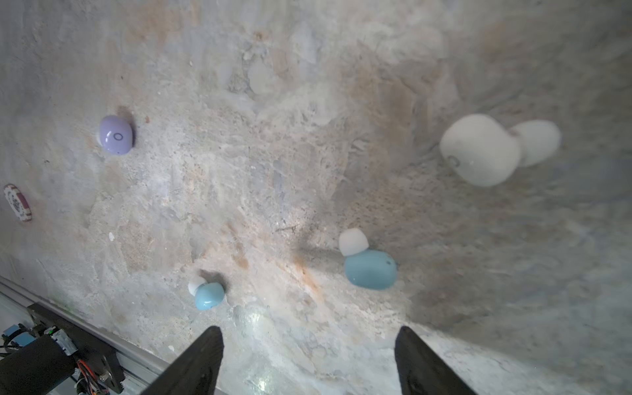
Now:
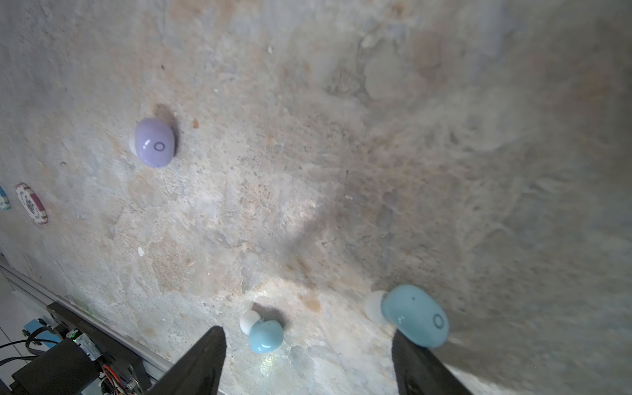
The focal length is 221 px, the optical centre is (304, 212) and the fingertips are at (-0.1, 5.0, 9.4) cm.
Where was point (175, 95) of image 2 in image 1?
[131, 98]
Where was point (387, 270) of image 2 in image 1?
[286, 223]
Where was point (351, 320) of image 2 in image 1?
[270, 272]
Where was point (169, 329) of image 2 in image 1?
[138, 312]
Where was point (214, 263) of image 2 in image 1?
[169, 238]
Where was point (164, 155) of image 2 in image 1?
[123, 144]
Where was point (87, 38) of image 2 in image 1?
[67, 58]
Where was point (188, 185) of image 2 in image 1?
[145, 170]
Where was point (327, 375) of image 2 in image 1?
[262, 329]
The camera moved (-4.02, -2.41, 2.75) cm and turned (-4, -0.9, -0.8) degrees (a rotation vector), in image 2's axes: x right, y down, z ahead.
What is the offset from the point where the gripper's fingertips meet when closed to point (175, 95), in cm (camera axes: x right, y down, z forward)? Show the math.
In image 1: (131, 98)
Lens distortion: small
Corrected for the turn = (131, 98) rotated by (4, 0.9, 0.8) degrees = (132, 77)
Shift in x = 132 - 175 = -43 px
Pixels from centre = 132 - 304 = -172 px
Depth = (focal length × move right - pixels from centre × move ahead) / shift = (221 × (-4.02) - (-172) × 2.75) / (-43) = (-888.42 - (-473)) / (-43) = -415.42 / (-43) = 9.7 cm
Right of the camera ≈ -5.6 cm
Down from the camera ≈ -4.8 cm
From the fingertips = (right, down, depth) - fingertips = (-5.6, -4.8, 9.7) - (-0.1, 5.0, 9.4) = (-5.5, -9.8, 0.3) cm
Is that point where the fingertips would close? no
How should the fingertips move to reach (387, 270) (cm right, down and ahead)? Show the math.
In image 1: (286, 223)
Lens distortion: small
Corrected for the turn = (286, 223) rotated by (4, 0.9, 0.8) degrees = (289, 207)
Shift in x = 289 - 387 = -98 px
Pixels from centre = 289 - 304 = -15 px
Depth = (focal length × move right - pixels from centre × move ahead) / shift = (221 × (-4.02) - (-15) × 2.75) / (-98) = (-888.42 - (-41.25)) / (-98) = -847.17 / (-98) = 8.6 cm
Right of the camera ≈ 3.2 cm
Down from the camera ≈ 2.1 cm
From the fingertips = (right, down, depth) - fingertips = (3.2, 2.1, 8.6) - (-0.1, 5.0, 9.4) = (3.3, -2.9, -0.8) cm
Is that point where the fingertips would close? no
